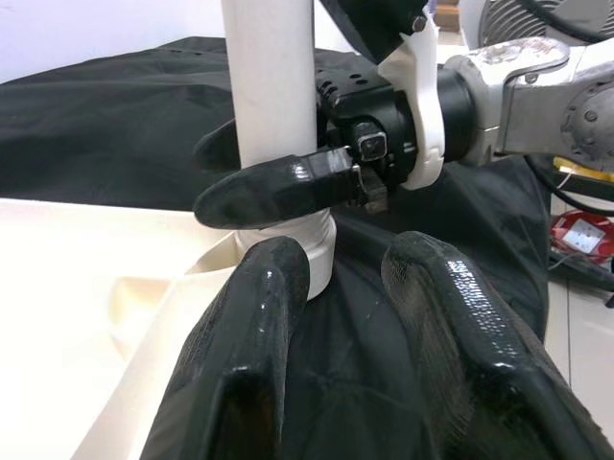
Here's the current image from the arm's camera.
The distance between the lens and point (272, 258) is 8 cm.
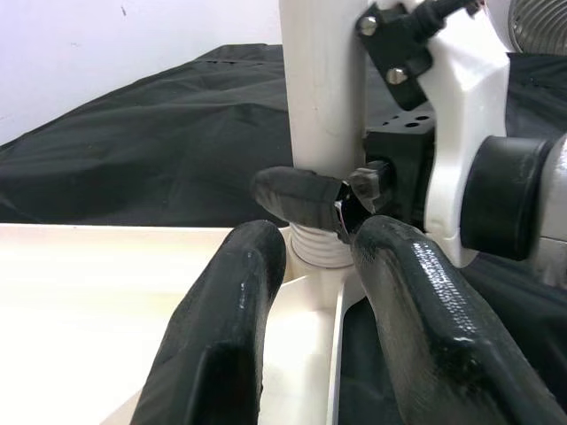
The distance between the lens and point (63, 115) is 47 cm.
